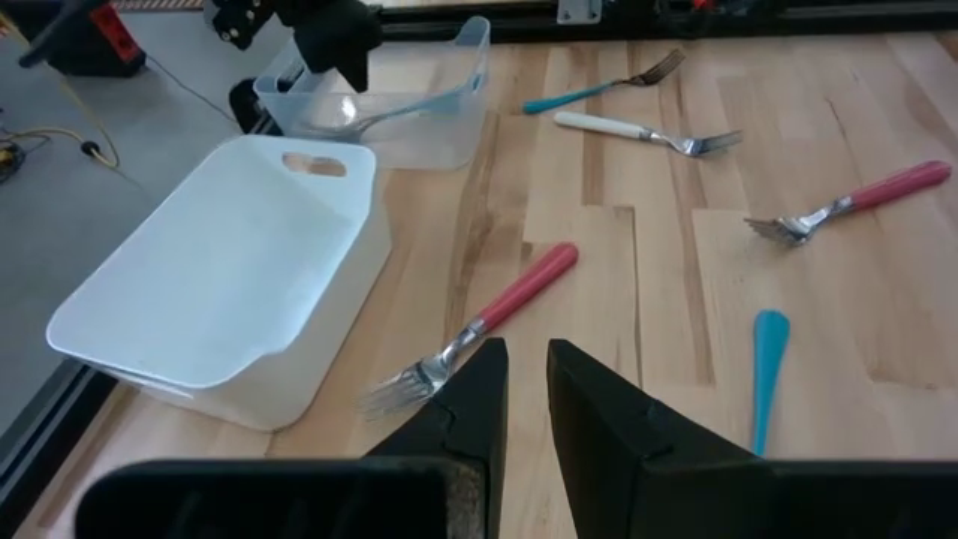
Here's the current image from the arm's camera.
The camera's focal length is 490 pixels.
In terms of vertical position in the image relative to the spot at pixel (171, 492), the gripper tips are further up.
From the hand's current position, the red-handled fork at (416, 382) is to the left.
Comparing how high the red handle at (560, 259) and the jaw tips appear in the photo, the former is higher.
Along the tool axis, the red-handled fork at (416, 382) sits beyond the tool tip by 17.4 cm.
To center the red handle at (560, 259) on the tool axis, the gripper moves 4.6 cm right and 5.7 cm down.
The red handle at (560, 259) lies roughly 25.4 cm from the fingertips.
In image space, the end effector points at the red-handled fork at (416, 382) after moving down.
